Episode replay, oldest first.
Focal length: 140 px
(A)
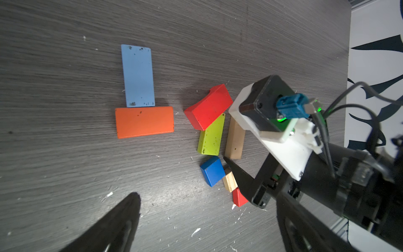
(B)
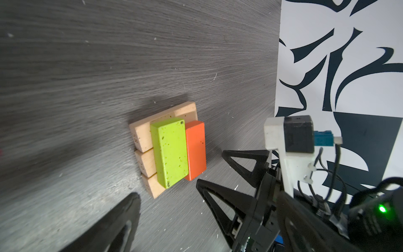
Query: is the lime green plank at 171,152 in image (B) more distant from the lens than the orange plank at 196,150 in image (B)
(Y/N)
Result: N
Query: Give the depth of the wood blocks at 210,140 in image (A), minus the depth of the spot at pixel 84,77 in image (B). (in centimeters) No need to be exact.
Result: 10
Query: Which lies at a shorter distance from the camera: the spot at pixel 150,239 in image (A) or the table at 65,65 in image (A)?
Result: table at 65,65 in image (A)
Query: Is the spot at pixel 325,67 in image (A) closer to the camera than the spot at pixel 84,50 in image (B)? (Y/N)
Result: N
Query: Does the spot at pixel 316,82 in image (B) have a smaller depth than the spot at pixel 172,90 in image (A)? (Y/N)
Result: N
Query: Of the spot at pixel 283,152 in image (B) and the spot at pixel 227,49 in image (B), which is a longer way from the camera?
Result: spot at pixel 227,49 in image (B)
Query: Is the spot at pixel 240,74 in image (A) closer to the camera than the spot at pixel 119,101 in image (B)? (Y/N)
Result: N
